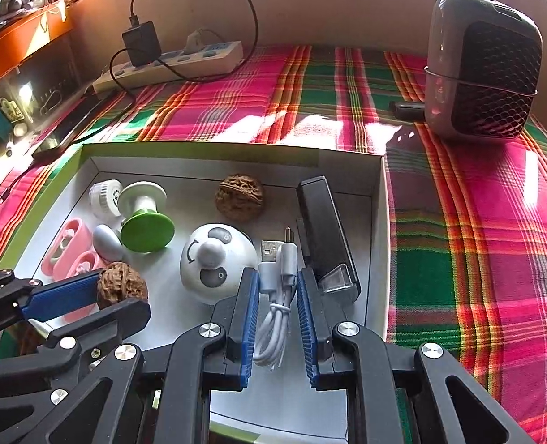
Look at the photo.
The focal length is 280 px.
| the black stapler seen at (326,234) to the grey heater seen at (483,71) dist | 17.6 centimetres. |
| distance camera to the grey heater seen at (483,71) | 13.7 centimetres. |
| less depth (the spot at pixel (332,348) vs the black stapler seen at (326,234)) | The spot at pixel (332,348). |
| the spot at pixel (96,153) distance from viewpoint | 19.9 centimetres. |
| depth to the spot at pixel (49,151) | 25.5 centimetres. |
